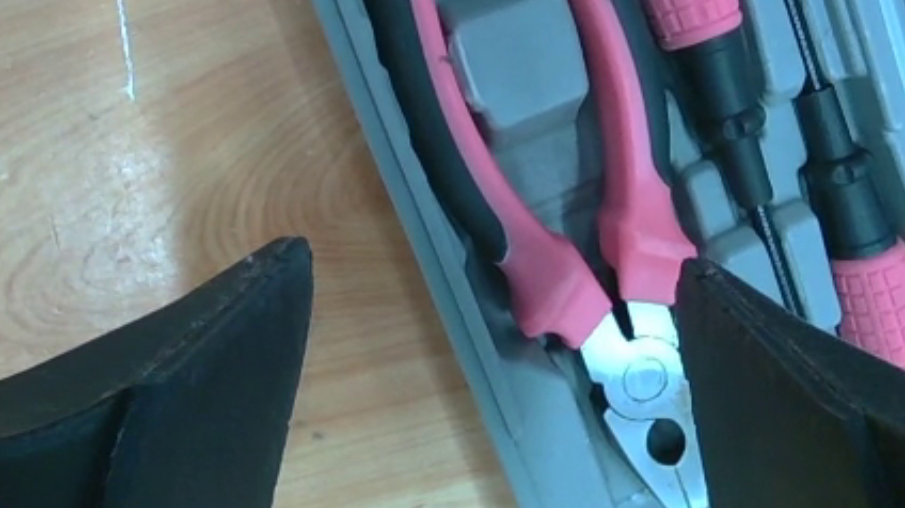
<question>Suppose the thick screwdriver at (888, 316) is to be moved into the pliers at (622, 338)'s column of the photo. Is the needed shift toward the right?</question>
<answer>No.</answer>
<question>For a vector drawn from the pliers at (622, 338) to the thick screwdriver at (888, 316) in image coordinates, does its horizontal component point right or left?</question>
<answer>Right.</answer>
